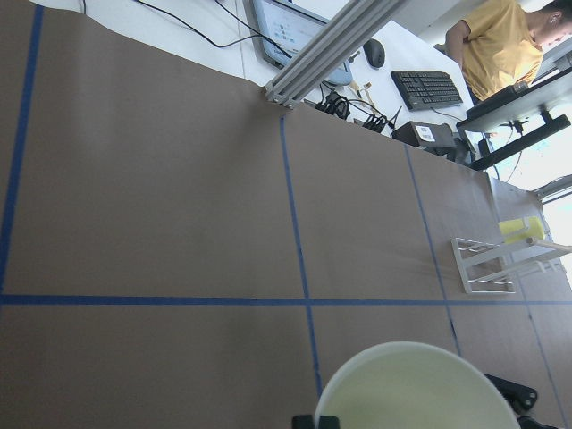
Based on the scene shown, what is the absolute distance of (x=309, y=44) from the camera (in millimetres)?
676

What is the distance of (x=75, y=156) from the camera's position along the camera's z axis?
500 millimetres

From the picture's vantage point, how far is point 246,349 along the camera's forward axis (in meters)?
0.545

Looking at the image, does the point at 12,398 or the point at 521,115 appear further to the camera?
the point at 521,115

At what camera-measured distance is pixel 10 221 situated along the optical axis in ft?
1.412

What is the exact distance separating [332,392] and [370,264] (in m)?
0.562

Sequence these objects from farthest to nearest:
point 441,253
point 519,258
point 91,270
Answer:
point 519,258, point 441,253, point 91,270

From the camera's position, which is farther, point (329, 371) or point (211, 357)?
point (329, 371)

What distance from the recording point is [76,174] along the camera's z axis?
0.493 metres

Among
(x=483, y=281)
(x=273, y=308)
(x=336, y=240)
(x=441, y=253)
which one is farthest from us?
(x=483, y=281)

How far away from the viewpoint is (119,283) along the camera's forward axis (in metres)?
0.476

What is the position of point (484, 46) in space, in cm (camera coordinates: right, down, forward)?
(106.6, -91.5, 222.9)

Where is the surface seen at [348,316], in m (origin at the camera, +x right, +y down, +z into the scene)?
(0.101, 0.164, 0.684)

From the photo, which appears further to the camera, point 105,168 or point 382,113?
point 382,113

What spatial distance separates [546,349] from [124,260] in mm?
1115

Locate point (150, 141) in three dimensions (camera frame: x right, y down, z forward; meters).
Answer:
(-0.187, -0.104, 0.573)

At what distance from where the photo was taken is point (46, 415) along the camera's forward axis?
38.8 cm

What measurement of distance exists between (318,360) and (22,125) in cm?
49.1

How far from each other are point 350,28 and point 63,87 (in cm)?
41.1

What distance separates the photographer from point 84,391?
0.415 meters

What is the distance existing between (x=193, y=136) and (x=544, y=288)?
3.797 ft

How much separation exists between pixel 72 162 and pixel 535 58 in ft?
8.446

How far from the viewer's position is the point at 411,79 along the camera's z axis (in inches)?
55.69
